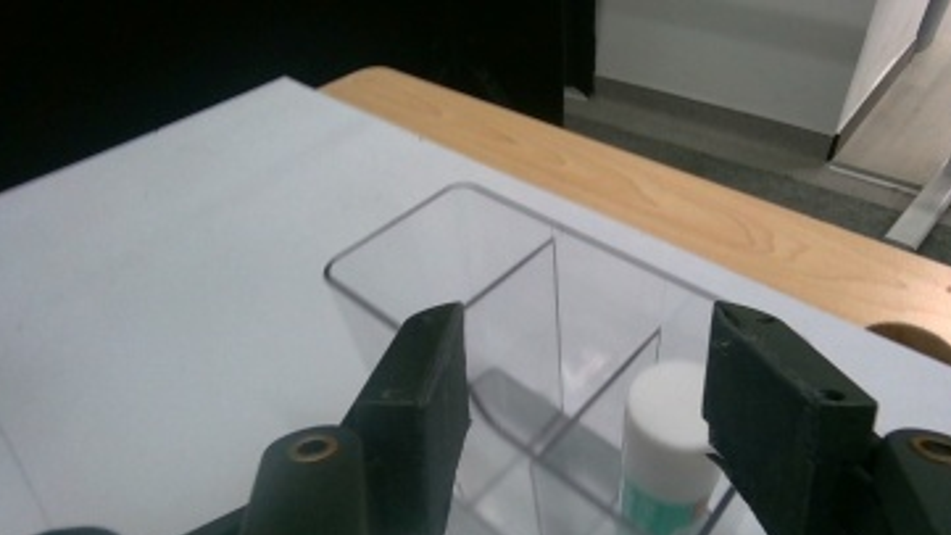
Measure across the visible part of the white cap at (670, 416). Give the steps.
Real size: about 3.3 cm
Edges: (670, 362), (670, 502)
Size in the image = 502 - 362 = 140 px
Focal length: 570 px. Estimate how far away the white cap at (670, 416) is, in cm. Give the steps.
Distance from the camera = focal length * real size / size in the image = 570 * 3.3 / 140 = 13.4 cm
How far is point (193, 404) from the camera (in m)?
0.269
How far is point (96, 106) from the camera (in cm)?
76.9
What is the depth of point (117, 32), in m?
0.761
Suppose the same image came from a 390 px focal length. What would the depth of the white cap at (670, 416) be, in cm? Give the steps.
Distance from the camera = focal length * real size / size in the image = 390 * 3.3 / 140 = 9.2 cm
